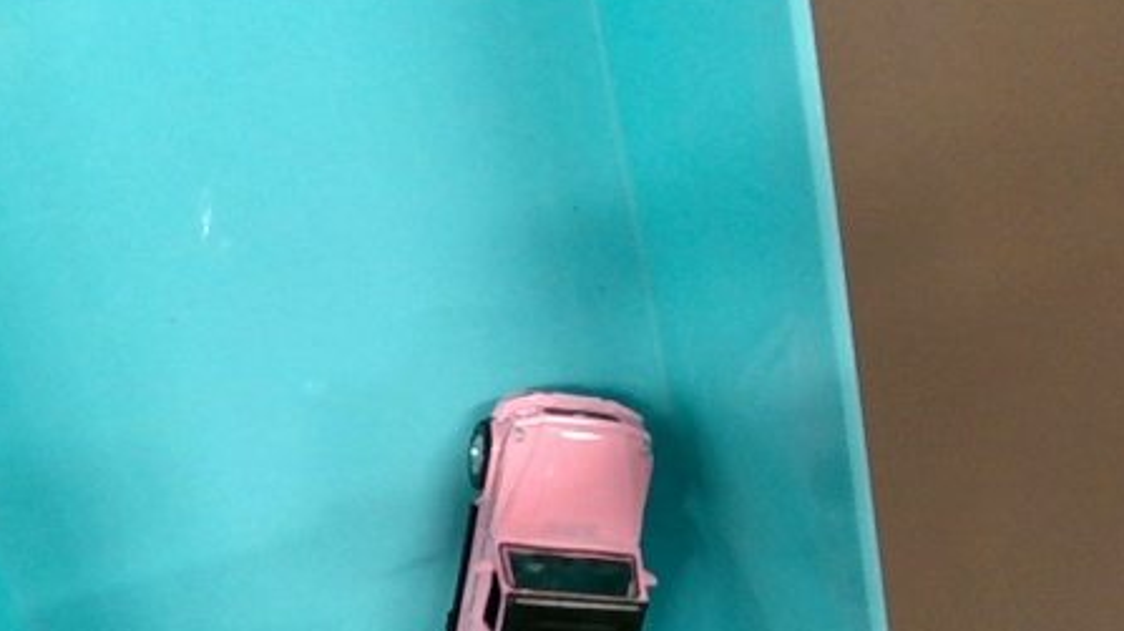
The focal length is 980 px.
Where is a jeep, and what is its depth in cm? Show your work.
Pixel: (551, 597)
Edge pixels: (458, 589), (642, 622)
Size in the image = √((642 - 458)² + (622 - 589)²) = 187 px
Real size ≈ 6.0 cm
Depth = focal length × real size / size in the image = 980 × 6.0 / 187 = 31.4 cm
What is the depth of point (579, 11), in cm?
29.5
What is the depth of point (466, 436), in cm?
32.8
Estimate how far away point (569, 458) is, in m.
0.312
